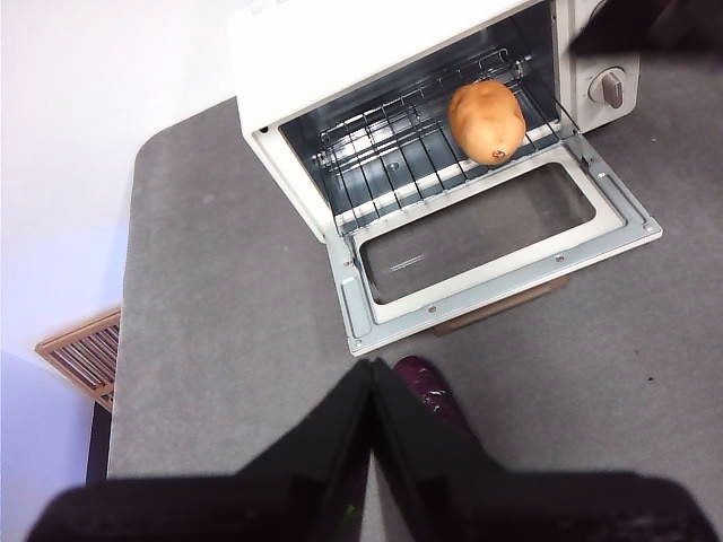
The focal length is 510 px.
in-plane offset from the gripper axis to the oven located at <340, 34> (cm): 2.8 to the left, 10.9 up
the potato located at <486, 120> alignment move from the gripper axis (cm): 10.8 to the right, 3.6 up
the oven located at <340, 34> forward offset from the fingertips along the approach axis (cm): 40.8
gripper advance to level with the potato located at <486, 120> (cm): 39.6
